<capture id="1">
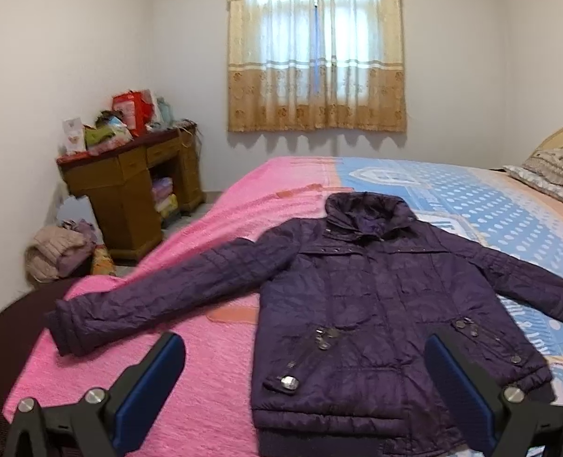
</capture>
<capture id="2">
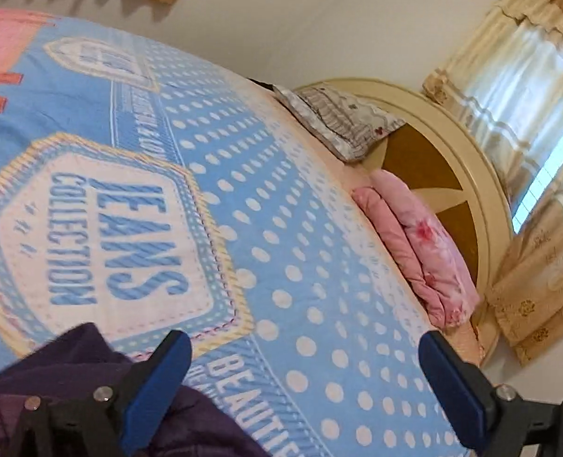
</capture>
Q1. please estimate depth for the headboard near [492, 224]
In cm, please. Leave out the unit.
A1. 96.9

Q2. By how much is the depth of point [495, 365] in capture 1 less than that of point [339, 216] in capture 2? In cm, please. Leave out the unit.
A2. 46.1

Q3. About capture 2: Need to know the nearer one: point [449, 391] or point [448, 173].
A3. point [449, 391]

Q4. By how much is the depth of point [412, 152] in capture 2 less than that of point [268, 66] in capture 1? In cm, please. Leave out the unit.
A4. 80.0

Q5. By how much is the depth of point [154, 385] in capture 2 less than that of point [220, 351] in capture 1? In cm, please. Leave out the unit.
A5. 29.4

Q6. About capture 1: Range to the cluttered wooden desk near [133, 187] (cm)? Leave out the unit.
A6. 157.7

